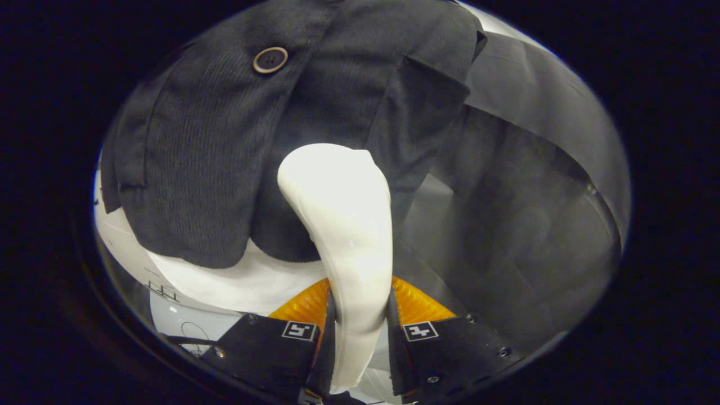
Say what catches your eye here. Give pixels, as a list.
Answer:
- flap pocket [416,112]
- dark corduroy jacket [225,140]
- white garment steamer [343,225]
- brown button [270,59]

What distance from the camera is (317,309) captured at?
0.087 m

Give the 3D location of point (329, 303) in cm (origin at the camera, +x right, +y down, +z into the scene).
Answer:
(-2.2, 6.9, 9.3)

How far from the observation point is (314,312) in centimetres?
8.3

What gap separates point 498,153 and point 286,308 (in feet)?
2.016

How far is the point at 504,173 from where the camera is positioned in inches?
16.29

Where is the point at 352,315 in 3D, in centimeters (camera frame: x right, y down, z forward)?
(-0.8, 7.8, 9.2)

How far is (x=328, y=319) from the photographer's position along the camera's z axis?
7.7 cm

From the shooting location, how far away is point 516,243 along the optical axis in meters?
0.393

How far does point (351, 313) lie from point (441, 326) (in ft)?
0.185

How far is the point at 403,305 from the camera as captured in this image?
93 millimetres

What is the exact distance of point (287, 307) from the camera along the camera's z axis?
8.2 cm

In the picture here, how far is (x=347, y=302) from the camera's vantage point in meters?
0.095
